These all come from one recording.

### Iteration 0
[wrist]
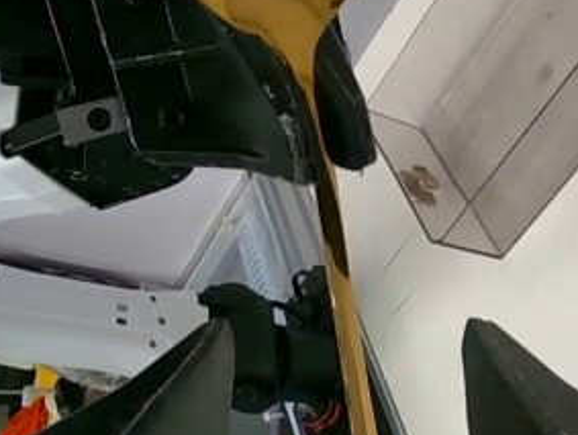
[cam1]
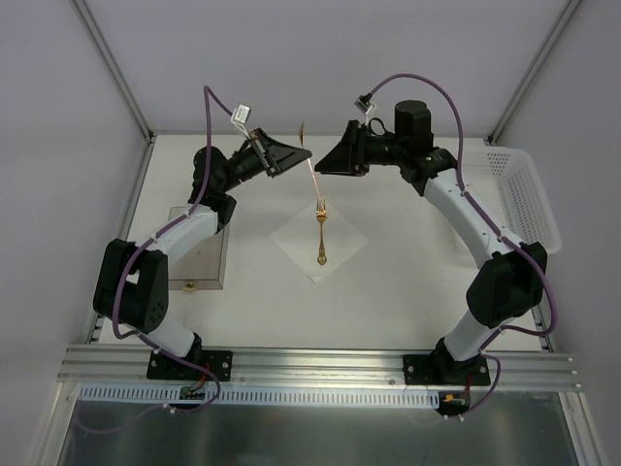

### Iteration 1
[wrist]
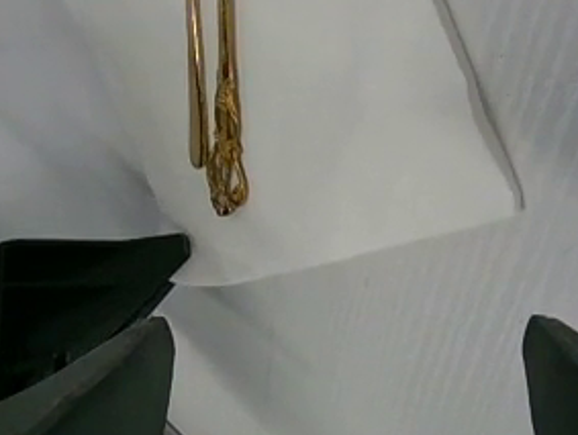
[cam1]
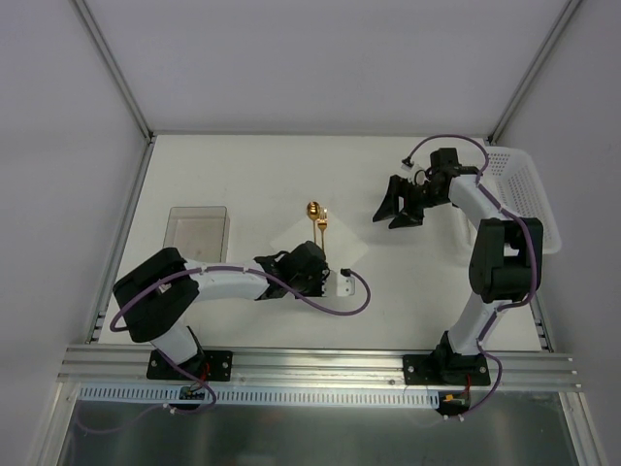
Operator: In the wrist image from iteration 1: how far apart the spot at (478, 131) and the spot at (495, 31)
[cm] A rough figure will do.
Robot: Just about 3 cm.
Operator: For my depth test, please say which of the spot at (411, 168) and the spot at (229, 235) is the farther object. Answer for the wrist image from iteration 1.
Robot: I'd go with the spot at (229, 235).
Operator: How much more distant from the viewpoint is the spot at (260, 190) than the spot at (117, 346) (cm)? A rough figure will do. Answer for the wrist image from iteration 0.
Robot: 33 cm behind.
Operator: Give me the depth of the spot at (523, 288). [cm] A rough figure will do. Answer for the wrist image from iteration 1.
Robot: About 24 cm.
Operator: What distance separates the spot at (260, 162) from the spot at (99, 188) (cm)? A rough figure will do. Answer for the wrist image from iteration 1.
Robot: It comes to 15 cm.
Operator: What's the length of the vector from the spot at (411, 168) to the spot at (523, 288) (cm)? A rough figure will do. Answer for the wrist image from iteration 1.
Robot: Roughly 5 cm.
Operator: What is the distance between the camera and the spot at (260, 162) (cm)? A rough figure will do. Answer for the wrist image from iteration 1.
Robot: Estimated at 32 cm.
